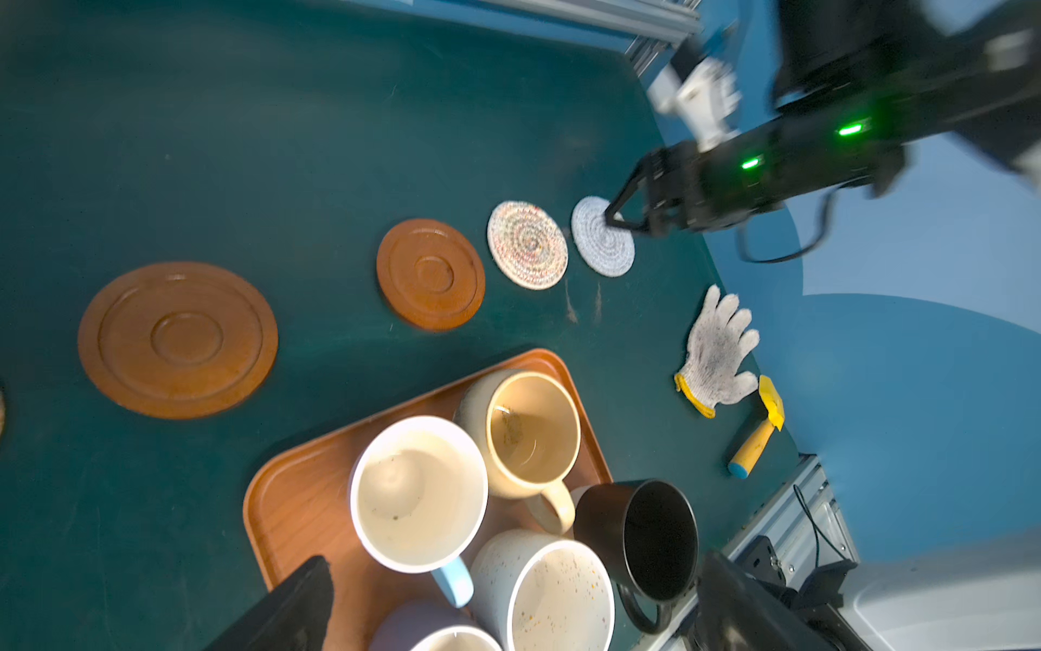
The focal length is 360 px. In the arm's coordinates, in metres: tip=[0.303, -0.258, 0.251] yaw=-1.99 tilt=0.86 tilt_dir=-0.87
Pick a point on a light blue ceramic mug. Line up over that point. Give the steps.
Light blue ceramic mug: pixel (421, 476)
Spot straight below the gripper: (376, 503)
Error right in the picture ~ 0.032 m
Error up in the picture ~ 0.019 m
Picture right, in the arm's axes = (cos(yaw), sin(yaw)) = (cos(-1.99), sin(-1.99)) = (-0.407, -0.913)
Picture up, in the arm's axes = (-sin(yaw), cos(yaw)) = (0.913, -0.407)
Move = error right * picture right + error up * picture up = 0.032 * (-0.407, -0.913) + 0.019 * (0.913, -0.407) = (0.004, -0.037) m
Target = tip + move = (0.303, -0.258) + (0.004, -0.037) = (0.307, -0.295) m
Length of the move = sqrt(0.004**2 + (-0.037)**2) = 0.037 m
Lined up already (within 0.02 m)? 0.037 >= 0.02, so no
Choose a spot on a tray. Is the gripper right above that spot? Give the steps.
Tray: pixel (294, 507)
Spot straight below the gripper: (376, 503)
Error right in the picture ~ -0.056 m
Error up in the picture ~ -0.001 m
Picture right, in the arm's axes = (cos(yaw), sin(yaw)) = (cos(-1.99), sin(-1.99)) = (-0.407, -0.913)
Picture up, in the arm's axes = (-sin(yaw), cos(yaw)) = (0.913, -0.407)
Move = error right * picture right + error up * picture up = -0.056 * (-0.407, -0.913) + (-0.001) * (0.913, -0.407) = (0.022, 0.052) m
Target = tip + move = (0.303, -0.258) + (0.022, 0.052) = (0.325, -0.206) m
Length of the move = sqrt(0.022**2 + 0.052**2) = 0.056 m
Lined up (within 0.02 m)? 0.056 >= 0.02, so no
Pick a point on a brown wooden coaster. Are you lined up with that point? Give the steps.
Brown wooden coaster: pixel (179, 331)
Spot straight below the gripper: (376, 503)
Error right in the picture ~ -0.144 m
Error up in the picture ~ 0.112 m
Picture right, in the arm's axes = (cos(yaw), sin(yaw)) = (cos(-1.99), sin(-1.99)) = (-0.407, -0.913)
Picture up, in the arm's axes = (-sin(yaw), cos(yaw)) = (0.913, -0.407)
Move = error right * picture right + error up * picture up = -0.144 * (-0.407, -0.913) + 0.112 * (0.913, -0.407) = (0.161, 0.086) m
Target = tip + move = (0.303, -0.258) + (0.161, 0.086) = (0.464, -0.172) m
Length of the move = sqrt(0.161**2 + 0.086**2) = 0.183 m
Lined up (within 0.02 m)? 0.183 >= 0.02, so no
